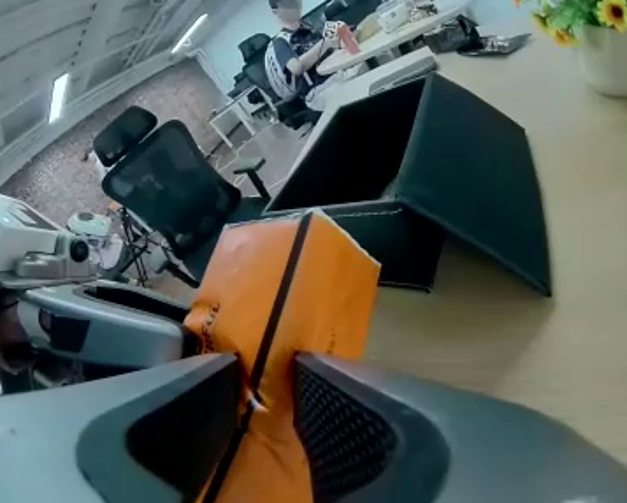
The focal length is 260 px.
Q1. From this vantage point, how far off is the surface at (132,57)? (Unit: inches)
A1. 133.5

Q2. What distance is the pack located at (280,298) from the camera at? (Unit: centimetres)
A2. 11.1

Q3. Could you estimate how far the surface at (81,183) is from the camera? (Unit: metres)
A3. 3.452

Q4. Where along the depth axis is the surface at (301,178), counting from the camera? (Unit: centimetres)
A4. 25.9

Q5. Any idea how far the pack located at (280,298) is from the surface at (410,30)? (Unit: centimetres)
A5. 130.7

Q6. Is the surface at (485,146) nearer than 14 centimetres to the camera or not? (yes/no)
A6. No.

